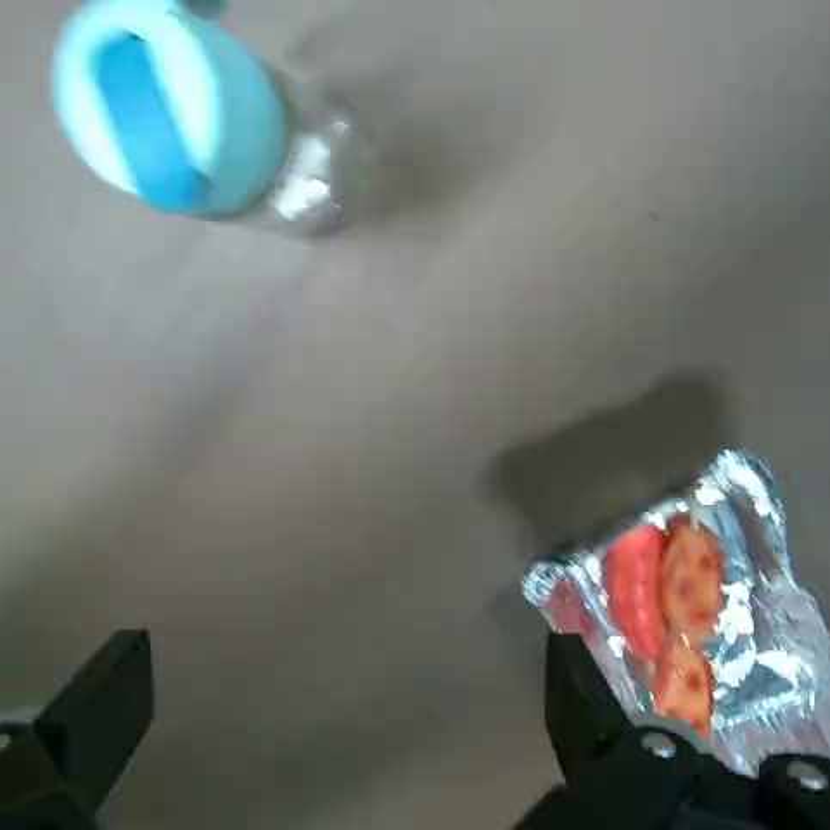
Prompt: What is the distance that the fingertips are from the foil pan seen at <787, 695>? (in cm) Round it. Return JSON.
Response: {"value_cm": 42}

